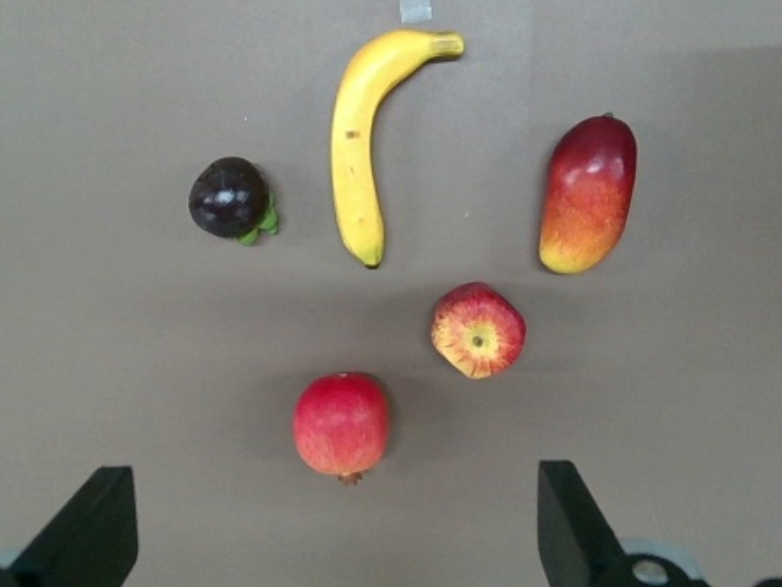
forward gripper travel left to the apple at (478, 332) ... 335 millimeters
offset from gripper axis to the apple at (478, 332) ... right by 79 millimeters, down by 49 millimeters
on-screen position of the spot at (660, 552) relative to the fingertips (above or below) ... below
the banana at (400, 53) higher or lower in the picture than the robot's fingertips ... higher
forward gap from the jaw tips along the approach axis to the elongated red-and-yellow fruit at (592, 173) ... 328 millimeters
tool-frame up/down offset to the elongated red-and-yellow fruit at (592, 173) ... up by 67 millimeters
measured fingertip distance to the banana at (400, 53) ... 393 millimeters
